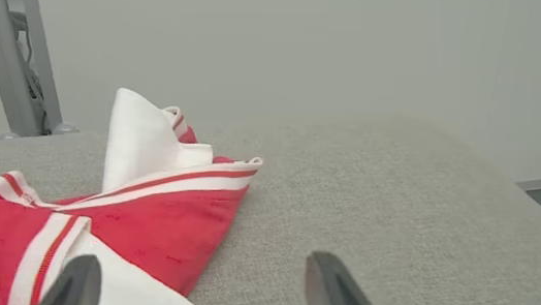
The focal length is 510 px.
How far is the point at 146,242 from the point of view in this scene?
0.22 meters

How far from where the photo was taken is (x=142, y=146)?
0.26m

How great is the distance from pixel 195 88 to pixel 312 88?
16.1cm

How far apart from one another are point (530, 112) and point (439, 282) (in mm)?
680

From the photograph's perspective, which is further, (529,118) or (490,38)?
(529,118)

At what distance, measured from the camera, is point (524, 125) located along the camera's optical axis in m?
0.85

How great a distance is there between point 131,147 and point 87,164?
0.281 ft

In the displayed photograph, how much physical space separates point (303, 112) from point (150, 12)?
249 millimetres

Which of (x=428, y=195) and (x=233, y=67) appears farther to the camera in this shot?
(x=233, y=67)

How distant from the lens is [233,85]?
0.70 meters

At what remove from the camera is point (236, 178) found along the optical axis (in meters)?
0.26

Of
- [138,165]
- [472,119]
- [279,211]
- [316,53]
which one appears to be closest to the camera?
[138,165]

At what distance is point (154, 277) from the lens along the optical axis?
0.684 feet

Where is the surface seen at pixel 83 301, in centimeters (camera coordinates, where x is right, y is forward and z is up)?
(-3.3, 8.4, -2.6)

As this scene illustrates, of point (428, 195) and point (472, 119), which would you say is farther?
point (472, 119)

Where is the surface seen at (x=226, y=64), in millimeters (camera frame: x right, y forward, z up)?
(-59, 687, 114)

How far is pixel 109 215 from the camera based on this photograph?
0.719ft

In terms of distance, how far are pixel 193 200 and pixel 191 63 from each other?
0.46 m

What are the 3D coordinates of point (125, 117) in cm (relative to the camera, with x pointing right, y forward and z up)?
(-7.6, 26.3, 1.9)

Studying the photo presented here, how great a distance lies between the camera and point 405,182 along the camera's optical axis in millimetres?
337

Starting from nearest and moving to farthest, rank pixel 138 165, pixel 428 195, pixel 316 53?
pixel 138 165, pixel 428 195, pixel 316 53

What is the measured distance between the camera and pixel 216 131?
0.40 metres

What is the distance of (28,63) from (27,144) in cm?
32.6
